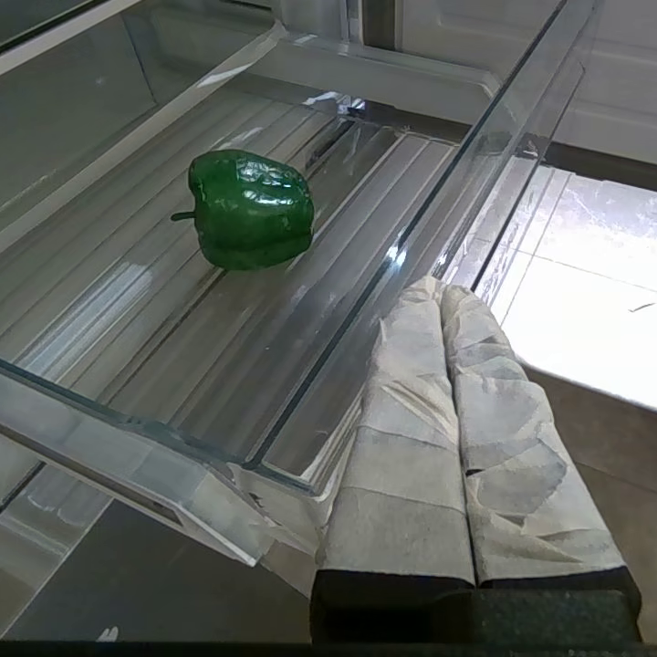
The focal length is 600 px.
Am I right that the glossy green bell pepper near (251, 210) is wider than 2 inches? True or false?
True.
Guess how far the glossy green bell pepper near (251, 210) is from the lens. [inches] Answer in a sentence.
Relative to the camera, the glossy green bell pepper near (251, 210) sits at a depth of 15.4 inches.
